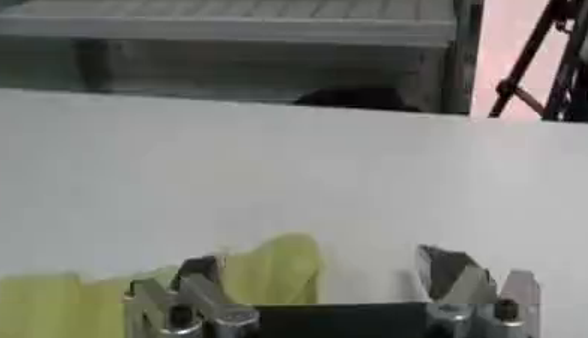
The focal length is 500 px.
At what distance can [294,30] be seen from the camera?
82.5 cm

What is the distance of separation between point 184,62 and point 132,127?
942mm

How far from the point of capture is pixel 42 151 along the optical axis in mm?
356

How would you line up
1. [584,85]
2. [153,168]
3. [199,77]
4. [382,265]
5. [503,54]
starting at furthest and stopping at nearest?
1. [199,77]
2. [503,54]
3. [584,85]
4. [153,168]
5. [382,265]

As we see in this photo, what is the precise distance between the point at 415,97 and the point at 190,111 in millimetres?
864

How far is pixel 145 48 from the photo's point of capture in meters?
1.29

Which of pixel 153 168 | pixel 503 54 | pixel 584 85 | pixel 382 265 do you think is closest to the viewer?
pixel 382 265

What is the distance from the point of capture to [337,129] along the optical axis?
358 mm

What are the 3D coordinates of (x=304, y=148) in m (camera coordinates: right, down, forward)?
(0.007, -0.014, 0.337)

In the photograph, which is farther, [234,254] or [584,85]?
[584,85]

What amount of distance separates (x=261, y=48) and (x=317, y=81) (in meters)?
0.16

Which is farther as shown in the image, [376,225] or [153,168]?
[153,168]

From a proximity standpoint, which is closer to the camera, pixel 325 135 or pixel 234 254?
pixel 234 254

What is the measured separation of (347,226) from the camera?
10.33 inches

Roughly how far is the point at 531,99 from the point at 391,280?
0.99 metres

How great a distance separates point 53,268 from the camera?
0.822 feet

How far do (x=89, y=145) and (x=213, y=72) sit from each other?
0.94 metres

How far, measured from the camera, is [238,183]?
305mm

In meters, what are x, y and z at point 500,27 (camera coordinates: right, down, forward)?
(0.476, -0.326, 1.113)

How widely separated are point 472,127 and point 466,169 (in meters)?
0.06

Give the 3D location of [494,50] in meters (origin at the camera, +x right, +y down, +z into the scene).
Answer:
(0.473, -0.280, 1.142)

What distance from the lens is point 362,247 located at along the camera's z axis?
0.25 m

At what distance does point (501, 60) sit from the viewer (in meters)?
1.15
